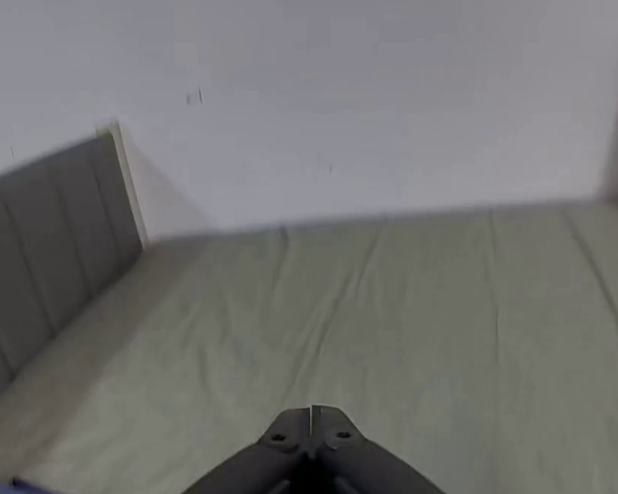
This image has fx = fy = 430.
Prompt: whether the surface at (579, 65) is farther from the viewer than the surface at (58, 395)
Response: Yes

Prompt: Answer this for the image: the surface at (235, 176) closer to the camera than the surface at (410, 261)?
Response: No

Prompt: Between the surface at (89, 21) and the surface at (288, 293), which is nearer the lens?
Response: The surface at (288, 293)

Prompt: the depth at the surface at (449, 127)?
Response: 106.6 centimetres

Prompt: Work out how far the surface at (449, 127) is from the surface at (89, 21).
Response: 107.6 centimetres

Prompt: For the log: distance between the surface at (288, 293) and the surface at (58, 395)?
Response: 47.5 centimetres

